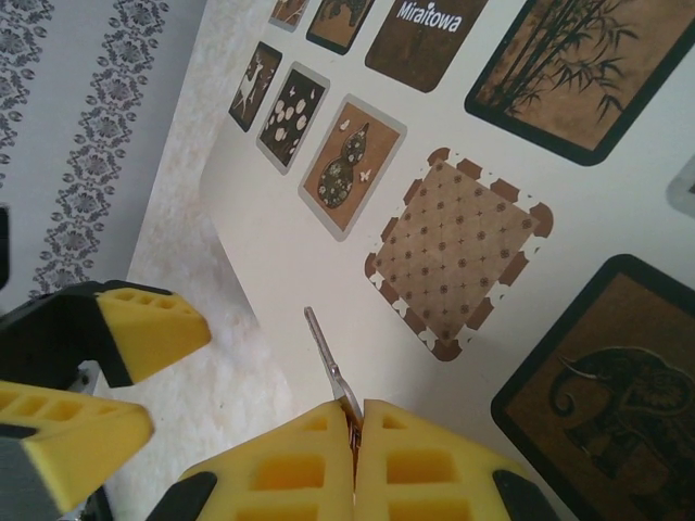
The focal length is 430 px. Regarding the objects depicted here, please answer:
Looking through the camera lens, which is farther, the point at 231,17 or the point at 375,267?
the point at 231,17

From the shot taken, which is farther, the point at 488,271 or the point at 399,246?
the point at 399,246

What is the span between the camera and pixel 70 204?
2.060 ft

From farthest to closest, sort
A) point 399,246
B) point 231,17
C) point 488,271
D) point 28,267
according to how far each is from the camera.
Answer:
point 28,267, point 231,17, point 399,246, point 488,271

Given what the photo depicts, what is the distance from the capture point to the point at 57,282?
634 millimetres

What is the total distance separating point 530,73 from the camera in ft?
0.30

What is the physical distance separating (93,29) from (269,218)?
2.113 feet

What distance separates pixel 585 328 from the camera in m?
0.07

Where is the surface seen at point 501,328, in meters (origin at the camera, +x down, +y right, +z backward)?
(0.012, 0.030, -0.084)

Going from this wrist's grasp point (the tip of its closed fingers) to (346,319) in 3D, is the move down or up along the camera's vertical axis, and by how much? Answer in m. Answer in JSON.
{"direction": "up", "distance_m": 0.020}

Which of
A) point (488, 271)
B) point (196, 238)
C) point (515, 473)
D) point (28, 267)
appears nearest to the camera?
point (515, 473)

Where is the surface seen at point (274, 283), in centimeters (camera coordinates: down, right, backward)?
(0.7, -2.6, -15.3)

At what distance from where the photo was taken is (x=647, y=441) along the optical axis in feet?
0.21

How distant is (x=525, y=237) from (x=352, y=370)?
56 mm

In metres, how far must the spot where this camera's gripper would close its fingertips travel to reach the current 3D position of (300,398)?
0.04

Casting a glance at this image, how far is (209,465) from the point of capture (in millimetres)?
67

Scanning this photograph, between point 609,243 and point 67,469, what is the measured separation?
0.579 ft

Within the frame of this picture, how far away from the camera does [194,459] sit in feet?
1.14

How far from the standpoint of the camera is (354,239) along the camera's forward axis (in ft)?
0.41

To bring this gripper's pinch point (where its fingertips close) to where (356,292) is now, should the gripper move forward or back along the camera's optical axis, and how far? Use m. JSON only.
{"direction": "forward", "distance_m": 0.025}

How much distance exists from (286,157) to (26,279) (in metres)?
0.63

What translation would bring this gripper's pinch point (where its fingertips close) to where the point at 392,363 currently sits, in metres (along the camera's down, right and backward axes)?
(-0.012, 0.010, -0.010)

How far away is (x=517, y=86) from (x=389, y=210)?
1.65 inches

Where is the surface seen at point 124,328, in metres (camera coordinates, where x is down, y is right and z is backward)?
(0.035, -0.124, -0.236)

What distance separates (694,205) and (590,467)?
0.144 feet

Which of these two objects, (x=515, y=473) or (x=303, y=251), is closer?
(x=515, y=473)

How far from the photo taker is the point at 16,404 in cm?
15.4
